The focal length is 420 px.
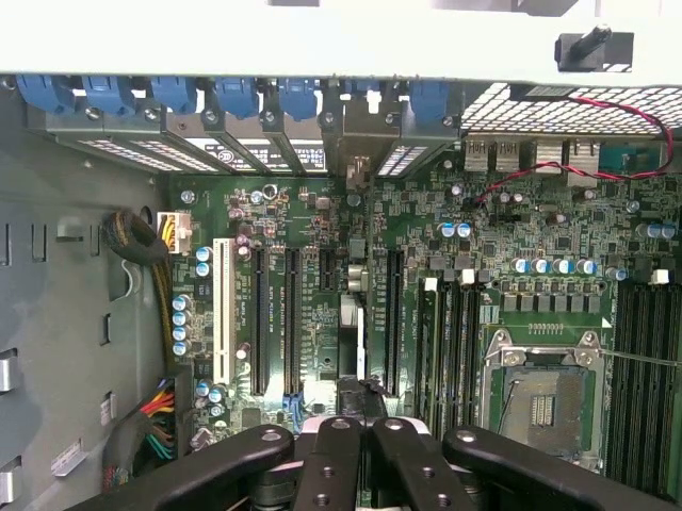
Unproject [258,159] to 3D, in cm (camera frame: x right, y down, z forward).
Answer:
(-3.9, -4.9, 20.2)

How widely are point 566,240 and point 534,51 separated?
0.181 meters

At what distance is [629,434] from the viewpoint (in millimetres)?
262

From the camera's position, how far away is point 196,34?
0.331 feet

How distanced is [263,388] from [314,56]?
0.675 feet

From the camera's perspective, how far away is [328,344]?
0.849ft

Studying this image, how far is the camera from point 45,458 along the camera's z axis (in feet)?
0.521

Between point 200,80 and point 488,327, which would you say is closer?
point 200,80

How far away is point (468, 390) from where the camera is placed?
260 mm

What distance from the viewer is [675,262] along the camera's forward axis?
0.254 meters

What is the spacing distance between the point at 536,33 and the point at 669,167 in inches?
7.46

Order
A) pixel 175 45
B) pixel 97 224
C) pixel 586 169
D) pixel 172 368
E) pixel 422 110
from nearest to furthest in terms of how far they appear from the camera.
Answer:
pixel 175 45 → pixel 422 110 → pixel 97 224 → pixel 586 169 → pixel 172 368

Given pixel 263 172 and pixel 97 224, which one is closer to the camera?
pixel 97 224

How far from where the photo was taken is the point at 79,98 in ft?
0.460

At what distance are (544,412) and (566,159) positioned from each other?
15.5 centimetres

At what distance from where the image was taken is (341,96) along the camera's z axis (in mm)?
141

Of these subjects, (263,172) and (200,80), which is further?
(263,172)

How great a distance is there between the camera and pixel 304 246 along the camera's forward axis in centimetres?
25.6

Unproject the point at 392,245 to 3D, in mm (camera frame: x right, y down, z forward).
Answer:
(32, -9, 256)

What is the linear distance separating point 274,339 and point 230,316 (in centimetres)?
3.0

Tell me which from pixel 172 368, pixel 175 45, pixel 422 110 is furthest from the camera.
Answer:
pixel 172 368

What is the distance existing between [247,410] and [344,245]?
0.119 metres

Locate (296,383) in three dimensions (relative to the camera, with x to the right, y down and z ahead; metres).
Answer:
(-0.027, 0.076, 0.259)
